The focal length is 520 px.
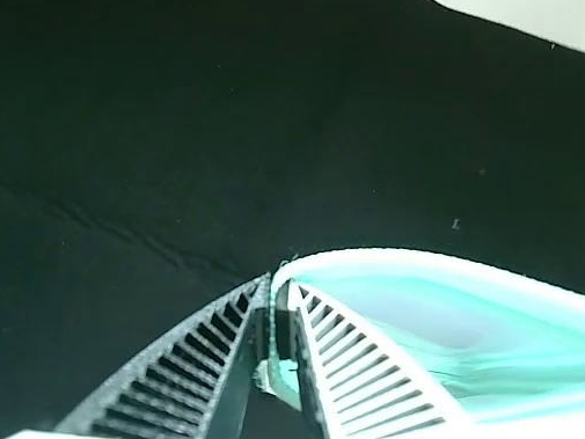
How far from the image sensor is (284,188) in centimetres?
33.7

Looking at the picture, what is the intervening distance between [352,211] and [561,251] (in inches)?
5.23

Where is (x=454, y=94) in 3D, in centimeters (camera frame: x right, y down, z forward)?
(11.4, -8.8, 36.3)

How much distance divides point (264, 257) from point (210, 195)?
0.055 m

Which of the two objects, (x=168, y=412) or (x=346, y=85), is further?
(x=346, y=85)

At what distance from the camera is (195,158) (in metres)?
0.346

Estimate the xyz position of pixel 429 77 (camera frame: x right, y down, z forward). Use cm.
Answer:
(9.7, -10.1, 36.8)

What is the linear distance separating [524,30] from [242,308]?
1.172 feet

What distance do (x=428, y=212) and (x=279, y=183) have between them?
97 mm

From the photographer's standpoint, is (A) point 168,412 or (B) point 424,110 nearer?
(A) point 168,412

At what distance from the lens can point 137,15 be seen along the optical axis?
0.388 metres

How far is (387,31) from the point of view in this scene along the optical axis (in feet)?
1.258

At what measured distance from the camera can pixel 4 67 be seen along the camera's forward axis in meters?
0.372

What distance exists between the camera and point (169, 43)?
0.379 m

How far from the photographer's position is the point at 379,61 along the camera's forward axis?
0.373 meters

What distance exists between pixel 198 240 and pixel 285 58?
146mm

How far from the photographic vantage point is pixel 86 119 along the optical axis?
356mm

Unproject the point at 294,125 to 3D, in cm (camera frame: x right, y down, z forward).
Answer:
(0.2, -6.3, 35.5)

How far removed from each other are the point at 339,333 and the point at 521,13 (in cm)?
37.3

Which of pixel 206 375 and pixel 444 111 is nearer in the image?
pixel 206 375

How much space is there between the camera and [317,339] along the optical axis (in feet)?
0.363
